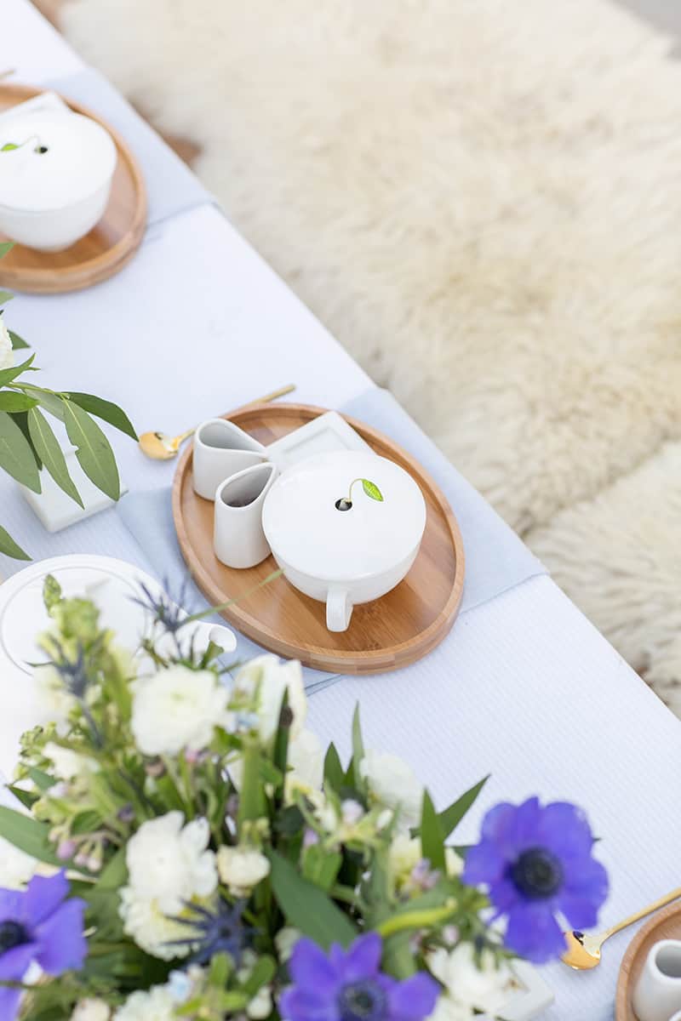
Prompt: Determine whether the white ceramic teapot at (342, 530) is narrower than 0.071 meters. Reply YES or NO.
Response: NO

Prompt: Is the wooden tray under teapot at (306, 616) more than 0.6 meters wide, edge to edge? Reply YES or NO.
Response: NO

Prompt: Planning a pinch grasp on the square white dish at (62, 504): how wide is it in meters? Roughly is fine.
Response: I'd estimate 0.1 meters.

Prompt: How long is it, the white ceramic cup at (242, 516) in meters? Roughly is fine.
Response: Somewhere around 0.1 meters.

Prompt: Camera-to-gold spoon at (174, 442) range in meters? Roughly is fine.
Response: I'd estimate 1.5 meters.

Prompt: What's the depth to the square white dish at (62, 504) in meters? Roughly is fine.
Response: Roughly 1.4 meters.

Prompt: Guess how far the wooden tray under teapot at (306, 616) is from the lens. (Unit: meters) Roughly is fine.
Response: Its depth is about 1.4 meters.

